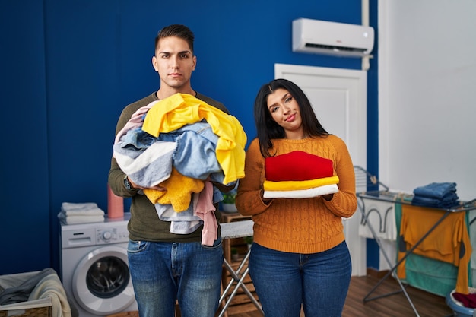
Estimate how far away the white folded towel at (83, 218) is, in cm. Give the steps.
Endpoints: (57, 217), (104, 220)
True size ≈ 33.4 cm
Apparent size = √((104 - 57)² + (220 - 217)²) = 47 px
Focal length ≈ 440 px
Depth = focal length × true size / apparent size = 440 × 33.4 / 47 = 312.7 cm
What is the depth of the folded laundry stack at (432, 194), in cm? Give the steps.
Endpoints: (412, 197), (458, 197)
True size ≈ 32.9 cm
Apparent size = 458 - 412 = 46 px
Depth = focal length × true size / apparent size = 440 × 32.9 / 46 = 314.7 cm
